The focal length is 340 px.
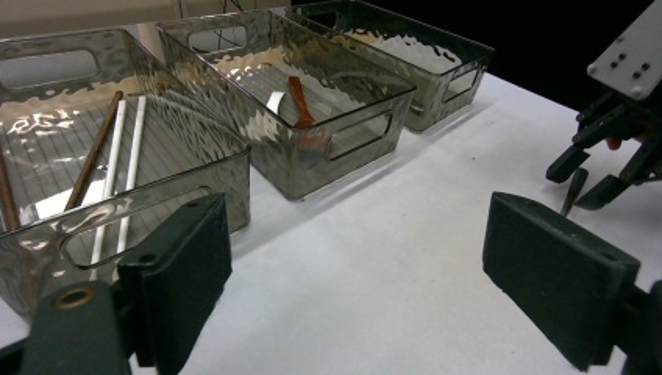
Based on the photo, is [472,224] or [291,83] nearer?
[472,224]

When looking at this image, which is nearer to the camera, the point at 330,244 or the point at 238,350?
the point at 238,350

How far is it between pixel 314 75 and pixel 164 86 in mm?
190

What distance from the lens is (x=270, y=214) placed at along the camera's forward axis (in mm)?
288

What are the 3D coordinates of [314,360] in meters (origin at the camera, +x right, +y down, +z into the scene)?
(-0.010, 0.105, 0.206)

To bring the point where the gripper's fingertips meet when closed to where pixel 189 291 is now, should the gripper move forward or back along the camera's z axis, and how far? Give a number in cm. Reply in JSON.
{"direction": "back", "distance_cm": 4.0}

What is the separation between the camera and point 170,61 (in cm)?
38.5

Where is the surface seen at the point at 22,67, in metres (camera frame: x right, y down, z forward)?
(-0.303, -0.118, 0.331)

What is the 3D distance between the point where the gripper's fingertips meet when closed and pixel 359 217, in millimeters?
186

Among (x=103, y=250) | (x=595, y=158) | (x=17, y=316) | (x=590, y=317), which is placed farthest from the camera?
(x=595, y=158)

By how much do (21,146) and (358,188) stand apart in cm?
31.6

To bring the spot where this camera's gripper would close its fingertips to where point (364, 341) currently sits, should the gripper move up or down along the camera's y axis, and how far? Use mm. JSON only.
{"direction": "down", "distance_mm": 92}

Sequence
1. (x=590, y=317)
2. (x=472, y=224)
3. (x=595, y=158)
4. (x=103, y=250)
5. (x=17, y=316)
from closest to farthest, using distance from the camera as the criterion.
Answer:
(x=590, y=317) → (x=17, y=316) → (x=103, y=250) → (x=472, y=224) → (x=595, y=158)

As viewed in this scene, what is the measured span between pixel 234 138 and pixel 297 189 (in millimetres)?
75

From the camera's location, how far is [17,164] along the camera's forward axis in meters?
0.29

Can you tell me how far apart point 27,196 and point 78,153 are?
5.8 cm

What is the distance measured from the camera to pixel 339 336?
0.22 metres

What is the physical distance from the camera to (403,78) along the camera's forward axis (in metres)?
0.34

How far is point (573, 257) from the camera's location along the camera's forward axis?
0.07 m

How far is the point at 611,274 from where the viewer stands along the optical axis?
0.198ft

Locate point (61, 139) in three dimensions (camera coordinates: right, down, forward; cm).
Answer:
(-26.0, -4.6, 32.4)

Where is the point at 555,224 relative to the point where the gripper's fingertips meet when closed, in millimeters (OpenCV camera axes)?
(40, 1, -39)

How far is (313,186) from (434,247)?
0.12 m

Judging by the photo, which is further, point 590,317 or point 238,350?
point 238,350

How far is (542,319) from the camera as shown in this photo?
7.6cm

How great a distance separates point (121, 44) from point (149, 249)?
15.26 inches

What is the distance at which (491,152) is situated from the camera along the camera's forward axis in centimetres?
40.4
